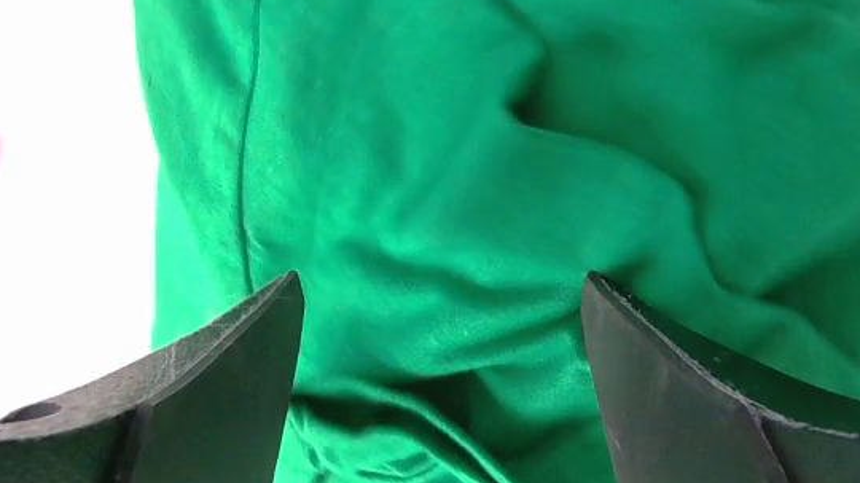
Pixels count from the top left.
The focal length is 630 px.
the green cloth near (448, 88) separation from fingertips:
5 cm
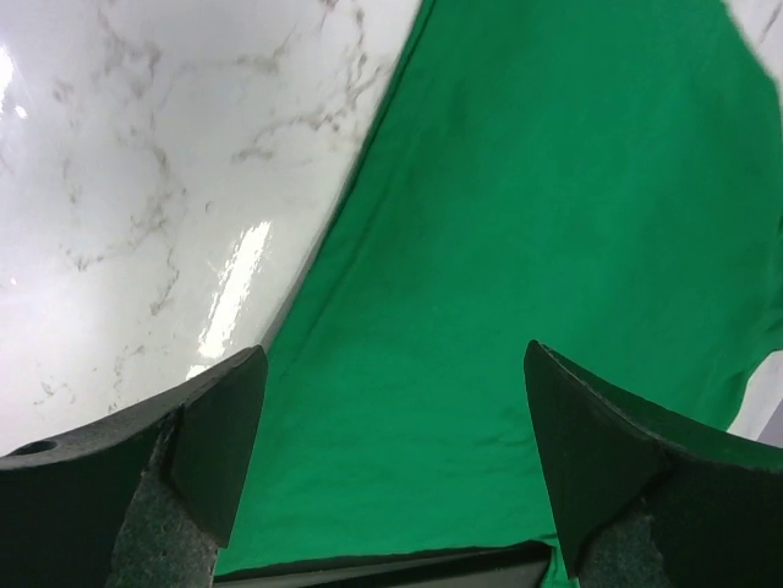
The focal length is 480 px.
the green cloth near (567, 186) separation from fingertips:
19 cm
